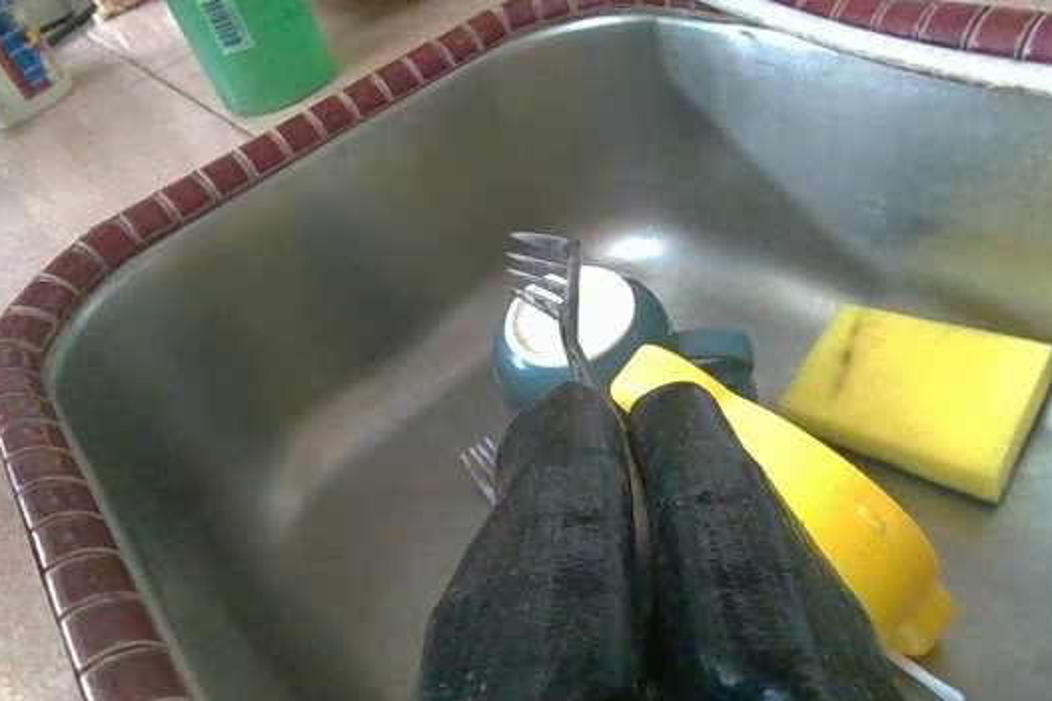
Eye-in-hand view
Prompt: What would the coordinates of the yellow cup be in the camera's reference frame (x right, y up, z forward), in cm?
Response: (9.3, -5.4, 23.5)

Prompt: Where in 3D space is the teal mug, relative to the camera? Use the camera axes x right, y up, z forward and give the answer in cm.
Response: (2.2, 2.3, 31.6)

Prompt: xyz of the yellow sponge relative to the camera, in cm, axes x right, y up, z forward.
Response: (14.9, -1.0, 32.5)

